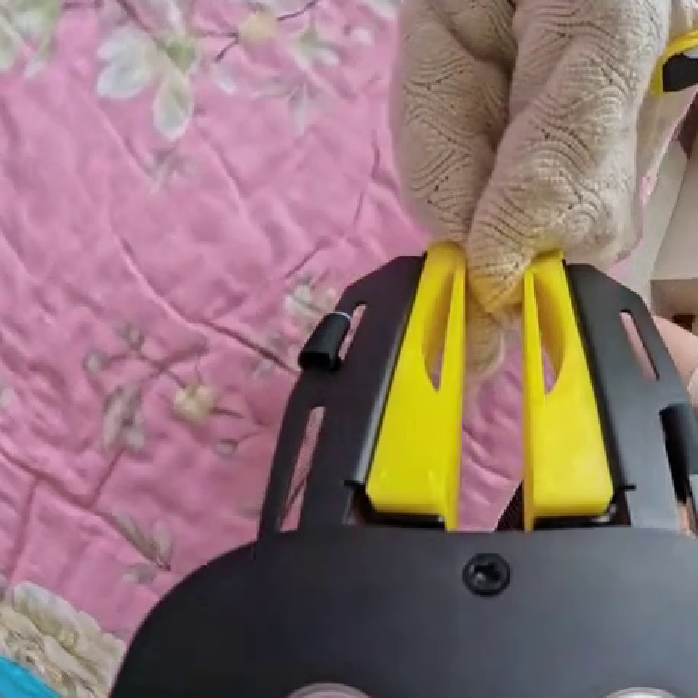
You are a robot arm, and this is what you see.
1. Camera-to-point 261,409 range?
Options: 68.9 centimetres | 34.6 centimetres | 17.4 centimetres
34.6 centimetres
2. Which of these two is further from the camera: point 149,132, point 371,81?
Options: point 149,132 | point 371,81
point 371,81
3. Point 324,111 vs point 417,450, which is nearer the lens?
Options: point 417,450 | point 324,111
point 417,450
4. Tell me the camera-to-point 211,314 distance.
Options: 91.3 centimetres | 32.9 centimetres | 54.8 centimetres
32.9 centimetres
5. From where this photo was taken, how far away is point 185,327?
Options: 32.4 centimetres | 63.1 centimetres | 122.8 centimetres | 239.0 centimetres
32.4 centimetres
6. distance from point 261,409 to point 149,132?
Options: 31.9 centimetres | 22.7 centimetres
22.7 centimetres
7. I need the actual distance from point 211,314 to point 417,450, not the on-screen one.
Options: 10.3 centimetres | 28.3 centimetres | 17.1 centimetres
28.3 centimetres
